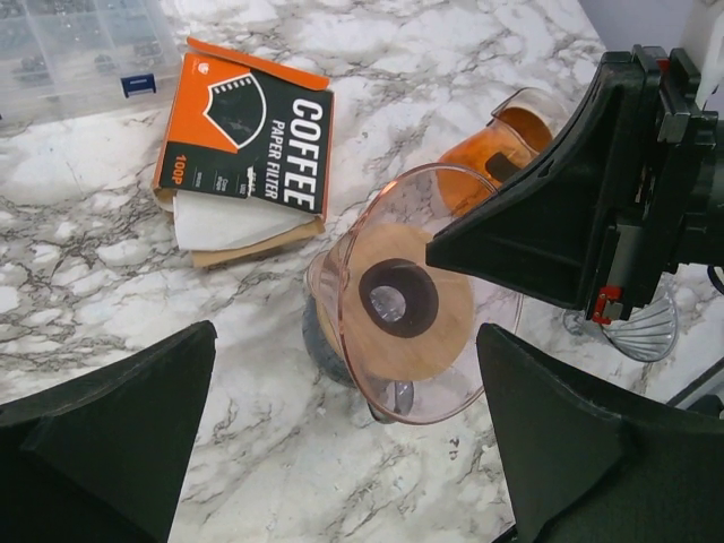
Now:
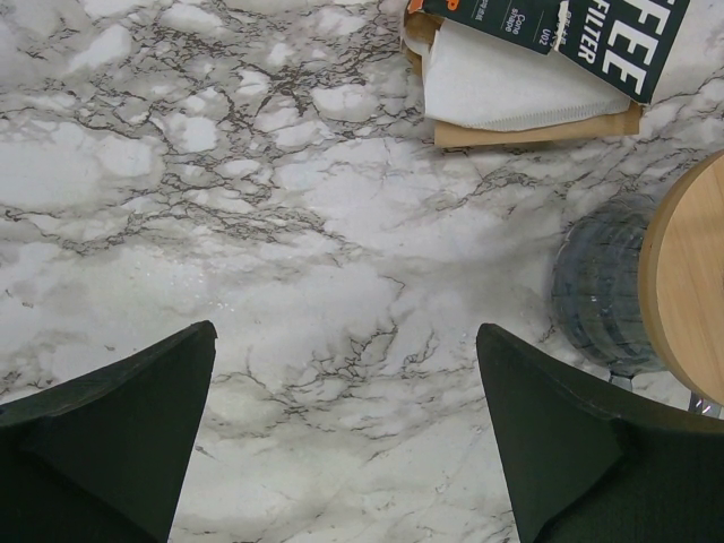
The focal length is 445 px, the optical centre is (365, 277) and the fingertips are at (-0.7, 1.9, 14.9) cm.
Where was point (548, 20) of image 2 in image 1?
[243, 179]
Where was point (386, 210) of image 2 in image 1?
[173, 320]
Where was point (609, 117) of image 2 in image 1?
[305, 225]
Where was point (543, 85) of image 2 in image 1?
[255, 215]
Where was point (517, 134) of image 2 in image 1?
[250, 247]
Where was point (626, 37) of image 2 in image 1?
[295, 180]
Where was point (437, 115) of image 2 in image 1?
[190, 247]
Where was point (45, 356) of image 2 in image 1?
out of view
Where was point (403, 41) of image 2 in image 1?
[158, 205]
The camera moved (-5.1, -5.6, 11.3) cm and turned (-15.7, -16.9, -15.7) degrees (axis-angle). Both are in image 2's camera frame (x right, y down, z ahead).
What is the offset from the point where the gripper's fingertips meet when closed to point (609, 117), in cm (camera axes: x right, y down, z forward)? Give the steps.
Match in image 1: (305, 225)
Lens distortion: small
With the camera's turn undone = (305, 225) rotated by (15.7, 16.9, 15.7) degrees = (473, 96)
Parallax in x = 473 - 609 = -136 px
Pixels from centre = 473 - 365 = 108 px
Depth = (focal length * move right - pixels from centre * move ahead) / parallax = (445 * (-5.1) - 108 * 11.3) / (-136) = (-2269.5 - 1220.4) / (-136) = -3489.9 / (-136) = 25.7 cm
Right of the camera ≈ 14.2 cm
Down from the camera ≈ -9.4 cm
Offset = (right, down, depth) - fingertips = (14.2, -9.4, 25.7) - (-0.7, 1.9, 14.9) = (14.9, -11.3, 10.8) cm
Between the fingers? no
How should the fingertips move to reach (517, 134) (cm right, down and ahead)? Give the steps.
Match in image 1: (250, 247)
Lens distortion: small
With the camera's turn undone = (250, 247) rotated by (15.7, 16.9, 15.7) degrees = (410, 109)
Parallax in x = 410 - 517 = -107 px
Pixels from centre = 410 - 365 = 45 px
Depth = (focal length * move right - pixels from centre * move ahead) / parallax = (445 * (-5.1) - 45 * 11.3) / (-107) = (-2269.5 - 508.5) / (-107) = -2778 / (-107) = 26.0 cm
Right of the camera = (x - centre x) * depth / focal length = (517 - 365) * 26.0 / 445 = 8.9 cm
Down from the camera = (y - centre y) * depth / focal length = (134 - 277) * 26.0 / 445 = -8.4 cm
Offset = (right, down, depth) - fingertips = (8.9, -8.4, 26.0) - (-0.7, 1.9, 14.9) = (9.6, -10.3, 11.1) cm
Between the fingers? no
